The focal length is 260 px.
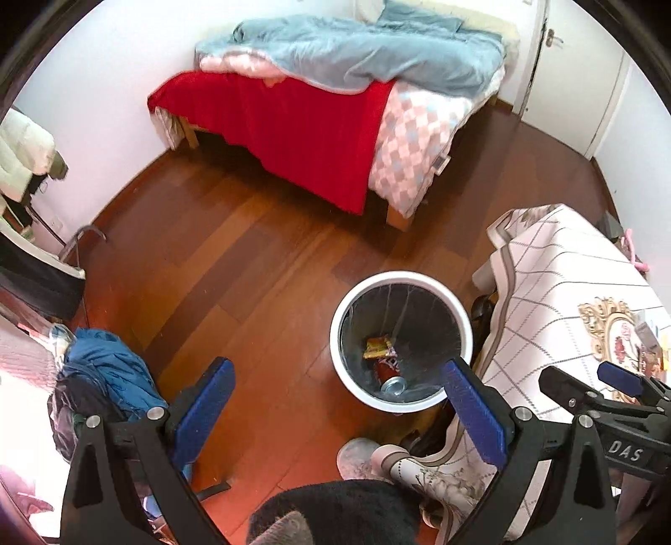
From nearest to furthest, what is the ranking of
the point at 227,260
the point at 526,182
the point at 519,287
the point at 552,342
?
the point at 552,342 < the point at 519,287 < the point at 227,260 < the point at 526,182

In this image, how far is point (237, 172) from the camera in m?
1.074

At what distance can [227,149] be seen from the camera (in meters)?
1.188

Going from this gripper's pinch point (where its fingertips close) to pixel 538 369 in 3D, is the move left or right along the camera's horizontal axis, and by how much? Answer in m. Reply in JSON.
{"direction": "right", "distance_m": 0.242}

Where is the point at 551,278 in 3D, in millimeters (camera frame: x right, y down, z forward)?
(325, -9, 292)

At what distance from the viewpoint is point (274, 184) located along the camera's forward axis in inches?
39.64

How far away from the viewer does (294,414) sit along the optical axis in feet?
1.974

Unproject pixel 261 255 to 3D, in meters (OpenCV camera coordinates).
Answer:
(-0.258, -0.097, 0.837)

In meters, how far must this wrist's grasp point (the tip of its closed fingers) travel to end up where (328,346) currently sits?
0.573

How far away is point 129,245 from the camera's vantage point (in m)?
0.905

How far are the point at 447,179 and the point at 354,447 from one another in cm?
108.0

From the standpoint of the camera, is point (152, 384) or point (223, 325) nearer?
point (152, 384)

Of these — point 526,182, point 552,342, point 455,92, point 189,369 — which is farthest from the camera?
point 526,182

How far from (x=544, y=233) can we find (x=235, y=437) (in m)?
0.866

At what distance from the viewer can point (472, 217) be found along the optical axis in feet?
2.943

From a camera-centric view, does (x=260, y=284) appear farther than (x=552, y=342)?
Yes

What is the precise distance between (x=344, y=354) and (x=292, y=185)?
2.624 ft

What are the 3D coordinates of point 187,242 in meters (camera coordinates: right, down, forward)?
(-0.594, -0.168, 0.884)

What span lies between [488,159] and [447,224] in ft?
2.153

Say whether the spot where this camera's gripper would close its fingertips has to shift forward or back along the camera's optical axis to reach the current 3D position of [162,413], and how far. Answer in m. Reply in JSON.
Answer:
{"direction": "back", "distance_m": 0.065}

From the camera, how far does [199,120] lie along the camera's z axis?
0.886 metres

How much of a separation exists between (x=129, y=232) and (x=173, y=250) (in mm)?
399

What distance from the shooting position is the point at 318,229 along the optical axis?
88.0 cm

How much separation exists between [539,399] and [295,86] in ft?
2.792

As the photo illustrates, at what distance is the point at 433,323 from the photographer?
509mm

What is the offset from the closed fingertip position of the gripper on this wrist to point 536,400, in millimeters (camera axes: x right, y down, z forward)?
(225, 96, 75)

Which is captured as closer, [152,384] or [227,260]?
[152,384]
